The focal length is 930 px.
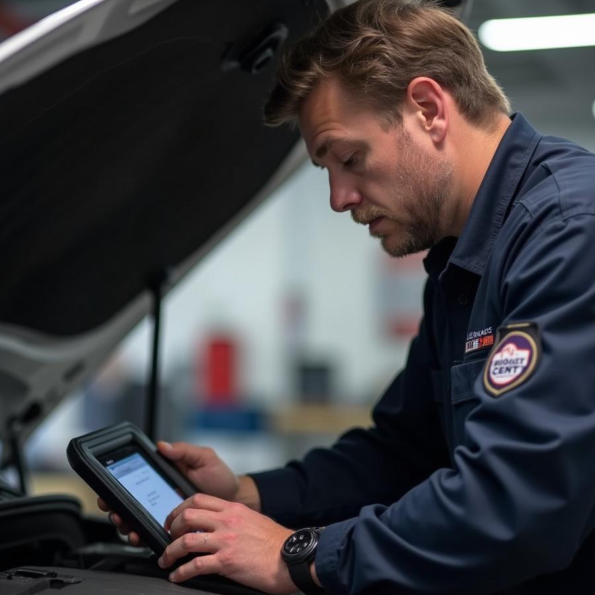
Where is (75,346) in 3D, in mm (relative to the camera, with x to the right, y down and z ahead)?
(-475, 105, 1993)

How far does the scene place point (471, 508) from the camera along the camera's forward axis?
0.96 meters

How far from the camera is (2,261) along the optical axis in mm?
1619

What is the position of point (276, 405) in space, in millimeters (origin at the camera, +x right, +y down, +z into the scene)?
(-187, 974, 8376)

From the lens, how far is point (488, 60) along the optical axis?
20.7 feet

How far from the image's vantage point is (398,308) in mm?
8556

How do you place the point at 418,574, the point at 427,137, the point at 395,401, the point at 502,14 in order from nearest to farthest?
the point at 418,574
the point at 427,137
the point at 395,401
the point at 502,14

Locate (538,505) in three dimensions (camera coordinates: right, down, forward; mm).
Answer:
(244, 211, 944)

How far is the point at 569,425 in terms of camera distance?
0.95m

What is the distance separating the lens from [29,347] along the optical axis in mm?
1872

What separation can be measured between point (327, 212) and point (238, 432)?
2.32 metres

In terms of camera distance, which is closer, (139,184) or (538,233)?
(538,233)

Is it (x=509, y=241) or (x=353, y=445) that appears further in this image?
(x=353, y=445)

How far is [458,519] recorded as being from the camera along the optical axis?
97 centimetres

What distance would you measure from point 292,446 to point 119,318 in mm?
5747

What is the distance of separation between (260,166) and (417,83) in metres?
0.67

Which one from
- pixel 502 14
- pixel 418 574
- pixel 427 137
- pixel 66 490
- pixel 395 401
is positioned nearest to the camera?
pixel 418 574

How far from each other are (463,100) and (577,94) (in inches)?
252

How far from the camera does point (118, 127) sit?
1.43 metres

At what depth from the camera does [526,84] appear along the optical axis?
23.4 ft

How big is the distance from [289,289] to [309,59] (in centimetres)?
738

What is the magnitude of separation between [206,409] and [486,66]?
694 cm

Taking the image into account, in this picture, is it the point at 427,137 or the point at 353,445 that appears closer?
the point at 427,137
